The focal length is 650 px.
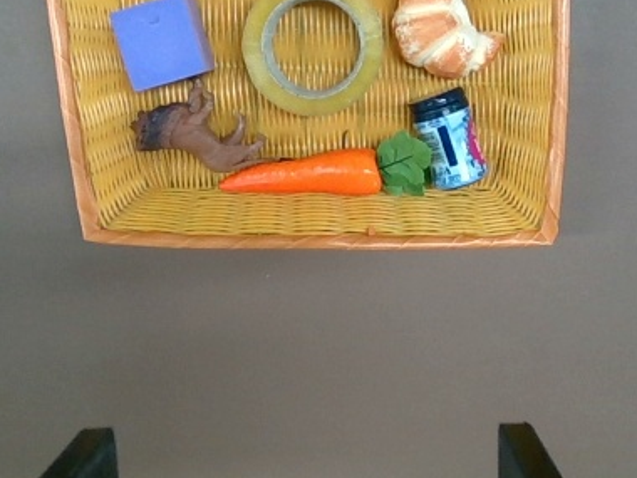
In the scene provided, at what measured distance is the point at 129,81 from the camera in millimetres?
504

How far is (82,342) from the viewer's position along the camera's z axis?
2.045 ft

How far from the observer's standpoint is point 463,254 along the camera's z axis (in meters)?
0.585

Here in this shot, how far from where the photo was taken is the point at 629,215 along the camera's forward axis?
1.860 ft

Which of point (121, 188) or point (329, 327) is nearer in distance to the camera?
point (121, 188)

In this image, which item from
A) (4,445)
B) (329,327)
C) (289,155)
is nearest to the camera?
(289,155)

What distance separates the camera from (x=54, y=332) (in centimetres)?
62.2

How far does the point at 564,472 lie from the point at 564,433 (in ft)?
0.139

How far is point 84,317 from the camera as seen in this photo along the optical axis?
0.617 meters

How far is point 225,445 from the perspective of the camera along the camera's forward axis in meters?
0.644

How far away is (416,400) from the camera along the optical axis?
2.047ft

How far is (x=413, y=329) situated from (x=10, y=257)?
0.373 m

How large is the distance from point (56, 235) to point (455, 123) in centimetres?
36.7

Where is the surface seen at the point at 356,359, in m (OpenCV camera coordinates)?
(0.036, 0.112, 0.616)

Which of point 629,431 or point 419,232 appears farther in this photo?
point 629,431

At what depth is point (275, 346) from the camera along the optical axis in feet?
2.019

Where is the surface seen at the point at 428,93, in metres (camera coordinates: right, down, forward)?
(0.094, -0.125, 0.545)

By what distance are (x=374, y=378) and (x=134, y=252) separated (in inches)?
9.85

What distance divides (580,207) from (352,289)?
218 millimetres

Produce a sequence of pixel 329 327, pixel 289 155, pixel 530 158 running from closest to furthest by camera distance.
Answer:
pixel 530 158
pixel 289 155
pixel 329 327

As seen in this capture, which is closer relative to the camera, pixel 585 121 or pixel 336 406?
pixel 585 121

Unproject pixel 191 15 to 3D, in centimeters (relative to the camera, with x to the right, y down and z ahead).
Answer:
(-9.6, -17.0, 48.8)

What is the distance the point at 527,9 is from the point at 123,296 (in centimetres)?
43.2
